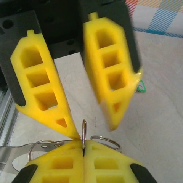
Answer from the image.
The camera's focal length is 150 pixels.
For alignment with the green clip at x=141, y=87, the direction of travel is right.
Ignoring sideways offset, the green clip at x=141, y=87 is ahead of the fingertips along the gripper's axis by 27.9 cm.
